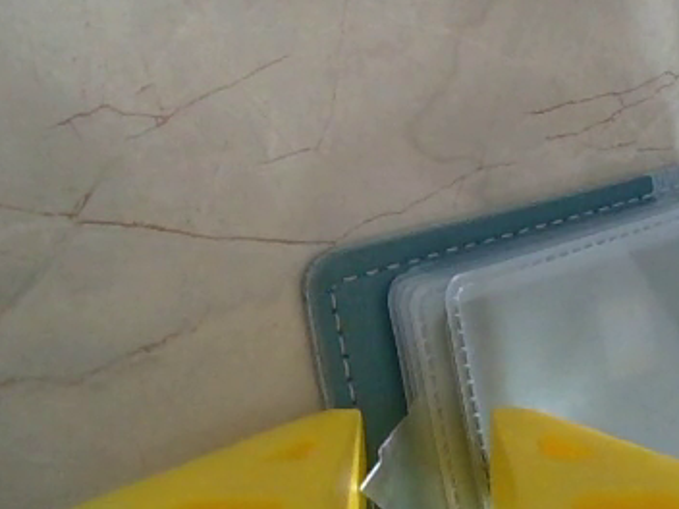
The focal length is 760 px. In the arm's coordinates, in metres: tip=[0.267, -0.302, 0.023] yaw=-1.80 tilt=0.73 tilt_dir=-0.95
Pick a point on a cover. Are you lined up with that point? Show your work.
Cover: pixel (340, 322)
Where the gripper would land if lowered straight down: (420, 449)
Gap right in the picture: about -0.009 m
Gap up in the picture: about 0.015 m
Picture right, in the arm's axes = (cos(yaw), sin(yaw)) = (cos(-1.80), sin(-1.80)) = (-0.227, -0.974)
Picture up, in the arm's axes = (-sin(yaw), cos(yaw)) = (0.974, -0.227)
Move = gap right * picture right + gap up * picture up = -0.009 * (-0.227, -0.974) + 0.015 * (0.974, -0.227) = (0.017, 0.005) m
Goal = tip + move = (0.267, -0.302) + (0.017, 0.005) = (0.284, -0.297) m
Length of the move = sqrt(0.017^2 + 0.005^2) = 0.018 m
Lined up (within 0.02 m)? 0.018 < 0.02, so yes
